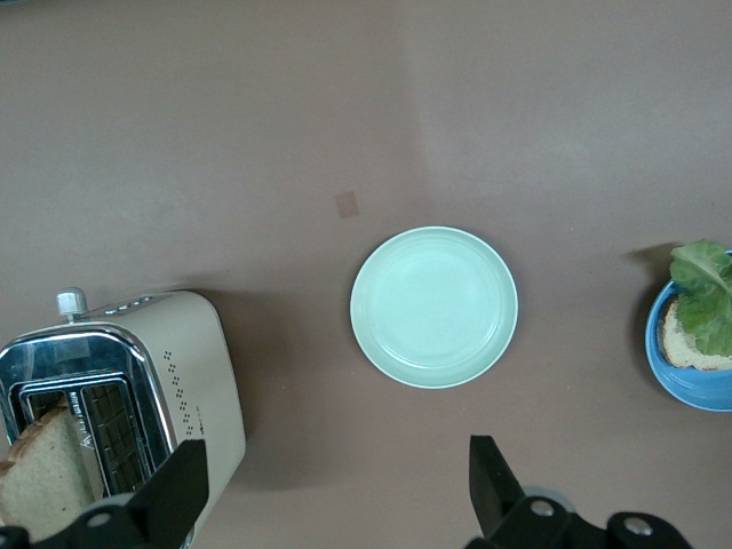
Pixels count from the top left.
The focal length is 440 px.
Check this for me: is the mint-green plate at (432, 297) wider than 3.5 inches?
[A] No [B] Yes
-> B
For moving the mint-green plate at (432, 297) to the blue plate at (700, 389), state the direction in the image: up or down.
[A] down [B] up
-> A
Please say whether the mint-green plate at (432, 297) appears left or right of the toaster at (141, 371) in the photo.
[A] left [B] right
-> B
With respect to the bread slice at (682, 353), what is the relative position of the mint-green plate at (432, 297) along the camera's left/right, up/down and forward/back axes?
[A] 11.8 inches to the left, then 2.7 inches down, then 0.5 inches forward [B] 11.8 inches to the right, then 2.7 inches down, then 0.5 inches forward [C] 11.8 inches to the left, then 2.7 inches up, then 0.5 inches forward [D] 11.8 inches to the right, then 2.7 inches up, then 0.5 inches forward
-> C
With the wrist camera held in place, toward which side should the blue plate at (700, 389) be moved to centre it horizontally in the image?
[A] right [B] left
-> B
